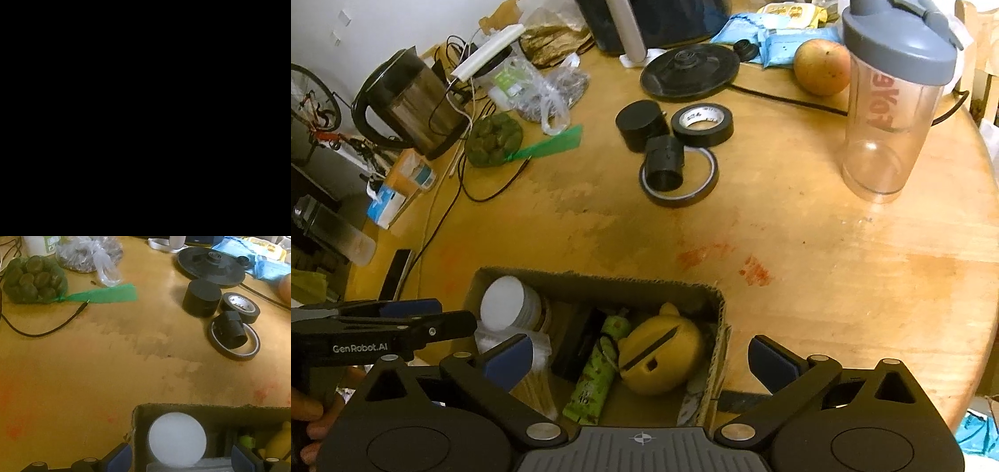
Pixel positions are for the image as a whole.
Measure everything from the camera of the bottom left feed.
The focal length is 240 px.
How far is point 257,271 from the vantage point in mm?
445

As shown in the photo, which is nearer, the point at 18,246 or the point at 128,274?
the point at 128,274

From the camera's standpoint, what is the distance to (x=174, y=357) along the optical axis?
0.307m

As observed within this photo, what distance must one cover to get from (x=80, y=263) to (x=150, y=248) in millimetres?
159

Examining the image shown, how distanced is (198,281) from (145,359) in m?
0.152

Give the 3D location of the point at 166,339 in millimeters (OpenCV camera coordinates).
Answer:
(28, -20, 324)

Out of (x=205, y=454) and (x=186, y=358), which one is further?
(x=186, y=358)

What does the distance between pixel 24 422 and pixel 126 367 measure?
140 millimetres

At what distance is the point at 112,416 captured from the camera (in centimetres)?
25.4

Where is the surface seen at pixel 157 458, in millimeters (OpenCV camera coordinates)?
(8, 80, 172)

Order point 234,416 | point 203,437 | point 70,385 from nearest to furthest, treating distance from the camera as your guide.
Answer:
point 203,437, point 234,416, point 70,385

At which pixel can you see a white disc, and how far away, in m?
(178,439), 0.182 m

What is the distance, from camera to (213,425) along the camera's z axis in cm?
22.4

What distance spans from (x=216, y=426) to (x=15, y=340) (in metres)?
0.290

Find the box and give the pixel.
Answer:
(235,412)

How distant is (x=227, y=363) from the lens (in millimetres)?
310

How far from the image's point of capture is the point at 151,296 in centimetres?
37.6

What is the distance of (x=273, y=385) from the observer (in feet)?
0.972

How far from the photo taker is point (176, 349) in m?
0.315
